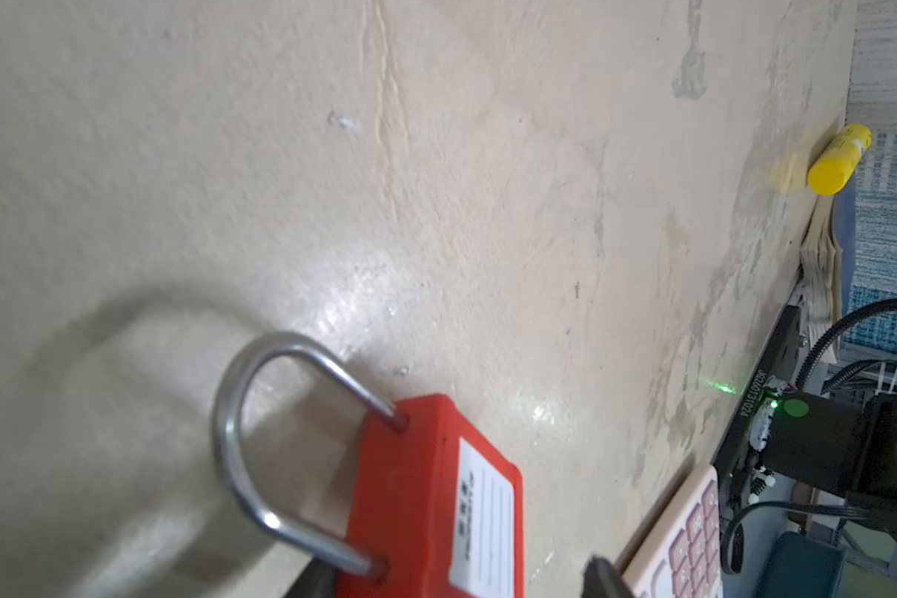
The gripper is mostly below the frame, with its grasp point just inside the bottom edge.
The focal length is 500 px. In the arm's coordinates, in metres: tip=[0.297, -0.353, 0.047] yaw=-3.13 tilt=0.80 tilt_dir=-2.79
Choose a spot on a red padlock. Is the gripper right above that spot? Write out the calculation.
Red padlock: at (434, 519)
Going straight down, the gripper lands at: (460, 591)
Error right in the picture ≈ -0.003 m
Error up in the picture ≈ 0.014 m
Picture right, in the arm's axes = (cos(yaw), sin(yaw)) = (cos(-3.13), sin(-3.13)) = (-1.000, -0.012)
Picture up, in the arm's axes = (-sin(yaw), cos(yaw)) = (0.012, -1.000)
Move = error right × picture right + error up × picture up = -0.003 × (-1.000, -0.012) + 0.014 × (0.012, -1.000) = (0.003, -0.014) m
New position = tip + move = (0.297, -0.353) + (0.003, -0.014) = (0.300, -0.367) m
Distance to move = √(0.003² + (-0.014)²) = 0.014 m
Lined up (within 0.02 m)? 0.014 < 0.02, so yes
